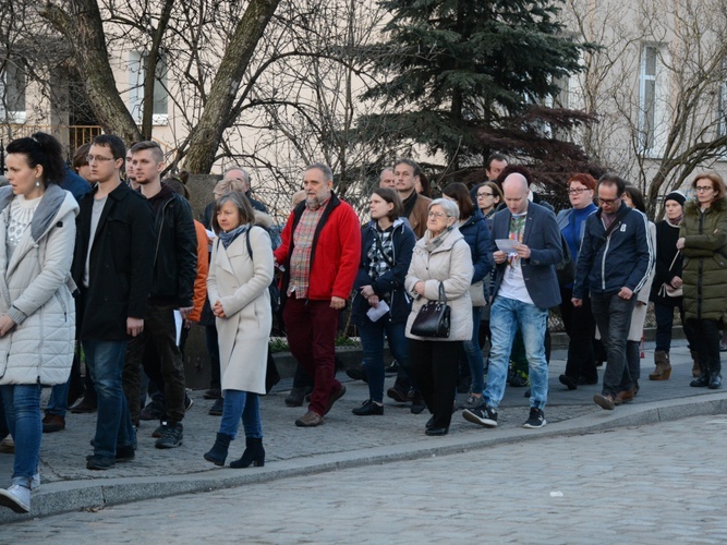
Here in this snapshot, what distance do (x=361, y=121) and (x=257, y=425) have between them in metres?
8.80

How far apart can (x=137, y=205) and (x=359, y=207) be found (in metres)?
6.98

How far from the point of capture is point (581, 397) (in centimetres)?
1212

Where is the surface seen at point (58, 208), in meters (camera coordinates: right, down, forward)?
(-1.71, -0.36, 7.35)

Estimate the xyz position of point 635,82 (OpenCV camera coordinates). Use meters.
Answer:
(5.27, -3.68, 25.23)

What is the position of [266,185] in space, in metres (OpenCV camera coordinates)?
(-1.13, -1.01, 15.23)

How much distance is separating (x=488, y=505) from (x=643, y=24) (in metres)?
19.8

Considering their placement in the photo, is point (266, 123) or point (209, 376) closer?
point (209, 376)

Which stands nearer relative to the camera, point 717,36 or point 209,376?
point 209,376

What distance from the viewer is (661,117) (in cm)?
2557

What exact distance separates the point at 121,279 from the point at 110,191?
0.60 m

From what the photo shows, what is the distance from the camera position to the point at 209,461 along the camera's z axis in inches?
331

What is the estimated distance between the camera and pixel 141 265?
8057 millimetres

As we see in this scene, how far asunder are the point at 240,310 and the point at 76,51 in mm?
6038

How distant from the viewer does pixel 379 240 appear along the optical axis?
10.9 m

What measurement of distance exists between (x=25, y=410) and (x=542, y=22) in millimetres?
13006

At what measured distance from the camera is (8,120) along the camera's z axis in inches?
703

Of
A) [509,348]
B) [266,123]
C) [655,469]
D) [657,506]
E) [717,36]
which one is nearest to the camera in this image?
[657,506]

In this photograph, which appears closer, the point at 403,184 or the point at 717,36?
the point at 403,184

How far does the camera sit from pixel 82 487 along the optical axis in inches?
291

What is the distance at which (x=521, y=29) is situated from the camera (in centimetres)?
1769

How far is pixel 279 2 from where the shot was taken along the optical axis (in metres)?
14.0

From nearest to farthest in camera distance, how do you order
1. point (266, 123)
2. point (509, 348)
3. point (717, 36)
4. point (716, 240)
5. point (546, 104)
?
point (509, 348), point (716, 240), point (266, 123), point (546, 104), point (717, 36)
